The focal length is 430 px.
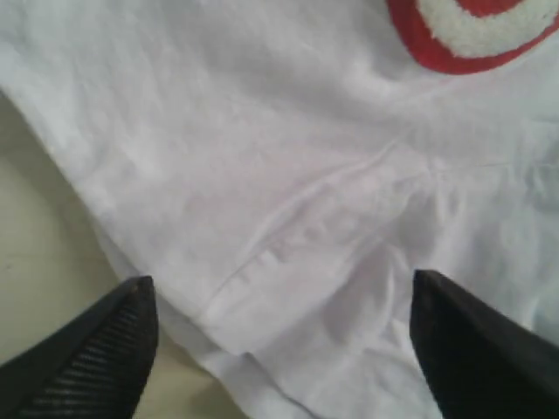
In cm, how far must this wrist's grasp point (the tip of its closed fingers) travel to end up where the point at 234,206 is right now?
8.6

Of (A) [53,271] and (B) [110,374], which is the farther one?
(A) [53,271]

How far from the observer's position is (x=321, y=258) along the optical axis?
20.7 centimetres

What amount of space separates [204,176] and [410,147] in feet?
0.332

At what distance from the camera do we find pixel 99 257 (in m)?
0.190

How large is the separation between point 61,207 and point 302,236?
0.108m

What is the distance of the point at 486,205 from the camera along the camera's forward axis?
0.723 feet

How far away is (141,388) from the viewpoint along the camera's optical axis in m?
0.108

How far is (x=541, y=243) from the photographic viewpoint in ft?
0.733

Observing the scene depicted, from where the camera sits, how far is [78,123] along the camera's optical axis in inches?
7.40

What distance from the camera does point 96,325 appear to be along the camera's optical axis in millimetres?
89

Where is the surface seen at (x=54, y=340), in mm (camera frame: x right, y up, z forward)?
(-43, -29, 84)

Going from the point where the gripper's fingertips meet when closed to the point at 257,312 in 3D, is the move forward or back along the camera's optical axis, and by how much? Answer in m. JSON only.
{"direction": "forward", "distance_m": 0.081}

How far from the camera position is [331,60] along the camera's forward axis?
0.668 feet

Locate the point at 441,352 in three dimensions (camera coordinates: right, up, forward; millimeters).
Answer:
(38, -38, 101)

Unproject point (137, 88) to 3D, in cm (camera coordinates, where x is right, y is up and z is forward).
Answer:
(-6.2, 4.5, 19.1)

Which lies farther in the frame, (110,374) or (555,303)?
(555,303)

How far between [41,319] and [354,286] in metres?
0.141

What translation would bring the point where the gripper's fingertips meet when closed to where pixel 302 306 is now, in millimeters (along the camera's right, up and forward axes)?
(10, -24, 87)

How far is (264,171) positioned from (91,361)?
129mm

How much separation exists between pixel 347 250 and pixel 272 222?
0.129ft

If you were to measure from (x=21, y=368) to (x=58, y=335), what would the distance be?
0.039 feet

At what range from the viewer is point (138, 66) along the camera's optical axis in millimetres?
191

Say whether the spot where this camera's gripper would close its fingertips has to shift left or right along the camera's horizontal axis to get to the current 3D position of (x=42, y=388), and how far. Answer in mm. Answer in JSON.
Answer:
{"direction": "left", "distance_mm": 38}
